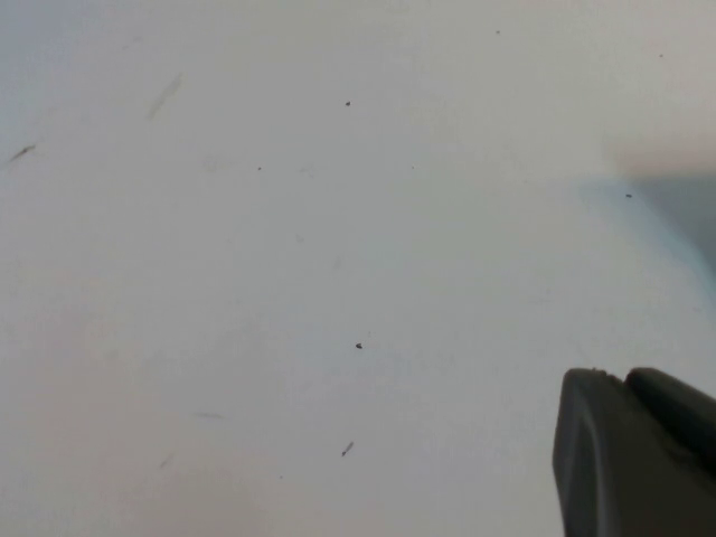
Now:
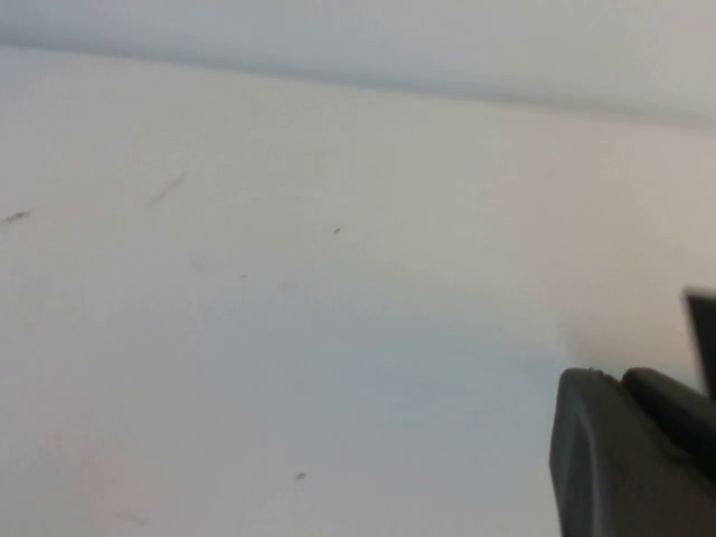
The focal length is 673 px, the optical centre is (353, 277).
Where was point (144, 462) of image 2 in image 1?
[187, 378]
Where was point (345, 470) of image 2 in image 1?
[385, 355]
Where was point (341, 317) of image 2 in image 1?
[361, 203]
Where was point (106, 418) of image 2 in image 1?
[143, 342]
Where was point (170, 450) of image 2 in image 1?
[210, 362]
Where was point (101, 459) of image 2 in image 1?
[144, 381]
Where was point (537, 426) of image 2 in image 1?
[580, 281]
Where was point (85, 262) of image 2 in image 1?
[95, 192]
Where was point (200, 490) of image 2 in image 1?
[245, 396]
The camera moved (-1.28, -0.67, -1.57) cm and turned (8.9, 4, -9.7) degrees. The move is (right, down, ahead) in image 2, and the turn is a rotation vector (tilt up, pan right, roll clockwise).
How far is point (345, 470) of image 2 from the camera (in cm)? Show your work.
In image 1: (385, 355)
Lens distortion: small
With the camera's turn undone = (385, 355) rotated by (-8.9, -4, 9.7) degrees = (315, 464)
Shift in x = 315 − 345 = -30 px
Pixels from centre = 315 − 353 = -38 px
Depth = (focal length × move right − pixels from centre × move ahead) ÷ shift = (673 × (-1.28) − (-38) × (-1.57)) ÷ (-30) = (-861.44 − 59.66) ÷ (-30) = -921.1 ÷ (-30) = 30.7 cm
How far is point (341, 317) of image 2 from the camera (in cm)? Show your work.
In image 1: (361, 203)
Lens distortion: small
With the camera's turn undone = (361, 203) rotated by (-8.9, -4, 9.7) degrees = (318, 306)
Shift in x = 318 − 341 = -23 px
Pixels from centre = 318 − 353 = -35 px
Depth = (focal length × move right − pixels from centre × move ahead) ÷ shift = (673 × (-1.28) − (-35) × (-1.57)) ÷ (-23) = (-861.44 − 54.95) ÷ (-23) = -916.39 ÷ (-23) = 39.8 cm
